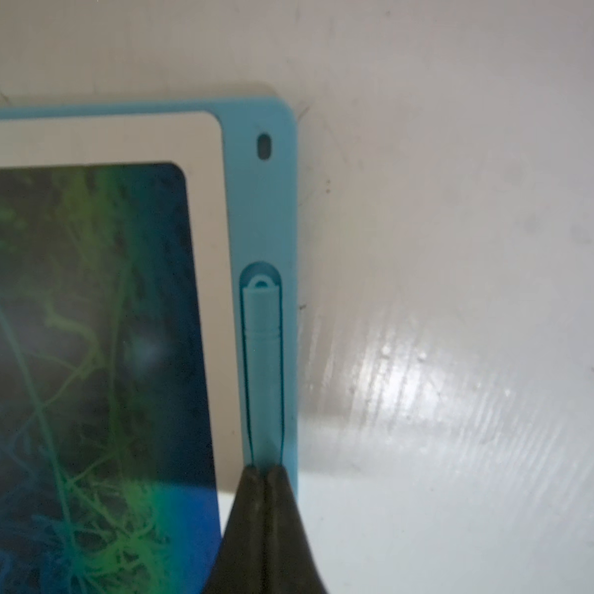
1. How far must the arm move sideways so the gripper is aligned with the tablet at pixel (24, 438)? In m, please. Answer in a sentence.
The sideways correction needed to align the end effector with the tablet at pixel (24, 438) is 0.067 meters to the left.
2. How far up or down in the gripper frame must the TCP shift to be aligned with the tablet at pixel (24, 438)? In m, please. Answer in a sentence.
For the arm to point straight at the tablet at pixel (24, 438), its up/down shift in the gripper's own frame is 0.013 meters up.
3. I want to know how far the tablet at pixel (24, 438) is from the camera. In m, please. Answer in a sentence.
The z-distance from the camera to the tablet at pixel (24, 438) is 0.092 meters.
